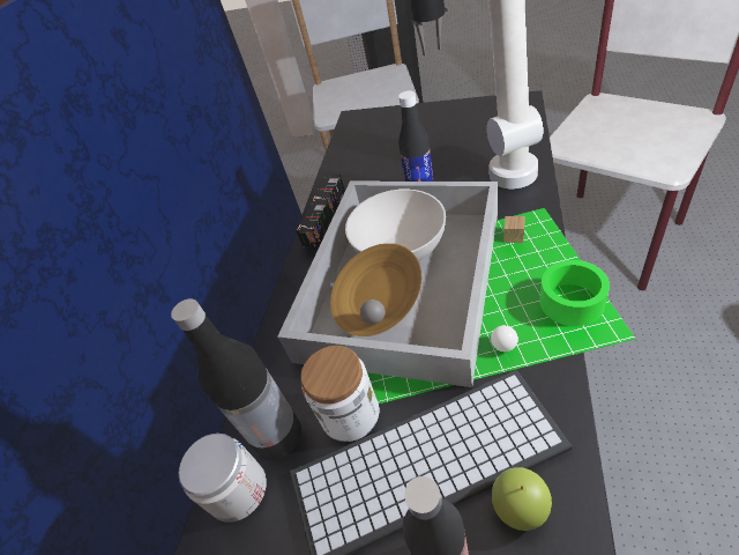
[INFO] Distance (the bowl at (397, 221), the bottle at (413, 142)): 15.6 centimeters.
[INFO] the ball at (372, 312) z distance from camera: 74.9 centimeters.
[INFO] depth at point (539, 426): 64.5 centimeters.
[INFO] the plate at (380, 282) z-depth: 81.7 centimeters.
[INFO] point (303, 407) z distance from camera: 75.3 centimeters.
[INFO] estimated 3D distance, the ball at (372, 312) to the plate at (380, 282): 8.4 centimeters.
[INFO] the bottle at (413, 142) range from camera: 93.3 centimeters.
